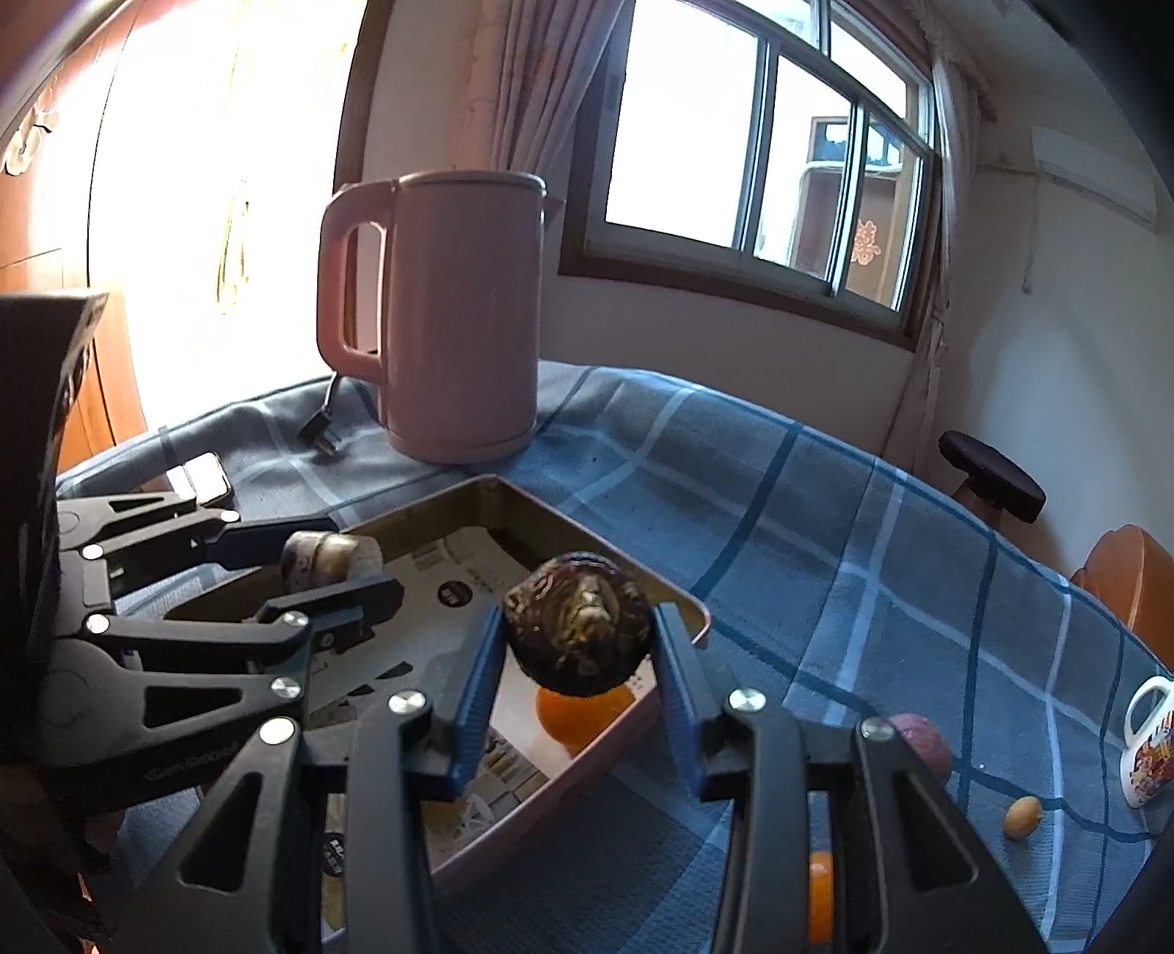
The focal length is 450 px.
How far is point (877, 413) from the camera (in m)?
1.811
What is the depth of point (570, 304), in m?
1.058
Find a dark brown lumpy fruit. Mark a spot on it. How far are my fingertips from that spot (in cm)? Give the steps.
Where the fingertips would meet: at (576, 626), depth ≈ 12.9 cm
Dark brown lumpy fruit: at (580, 639), depth ≈ 10.3 cm
Ahead = object depth - fingertip depth = 10.3 - 12.9 = -2.6 cm
Right of the fingertips ≈ 0.1 cm
Down from the fingertips ≈ -0.4 cm
Distance = √(ahead² + right² + down²) = √((-2.6)² + 0.1² + (-0.4)²) = 2.6 cm
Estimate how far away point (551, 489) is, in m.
0.323
